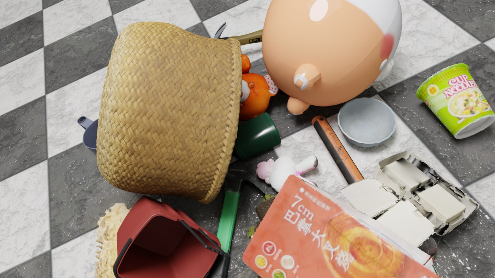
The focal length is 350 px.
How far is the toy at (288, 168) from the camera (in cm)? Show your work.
Edge pixels: (256, 173), (318, 163)
Real span: about 11.9 cm
Apparent span = sqrt((318 - 256)^2 + (173 - 163)^2) = 63 px
Depth = focal length * real span / apparent span = 350 * 11.9 / 63 = 66.1 cm
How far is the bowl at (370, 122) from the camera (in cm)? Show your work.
Edge pixels: (337, 122), (395, 122)
Real span: about 11.2 cm
Apparent span = 395 - 337 = 58 px
Depth = focal length * real span / apparent span = 350 * 11.2 / 58 = 67.6 cm
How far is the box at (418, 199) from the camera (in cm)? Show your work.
Edge pixels: (379, 161), (461, 223)
Real span: about 16.2 cm
Apparent span = sqrt((461 - 379)^2 + (223 - 161)^2) = 103 px
Depth = focal length * real span / apparent span = 350 * 16.2 / 103 = 55.0 cm
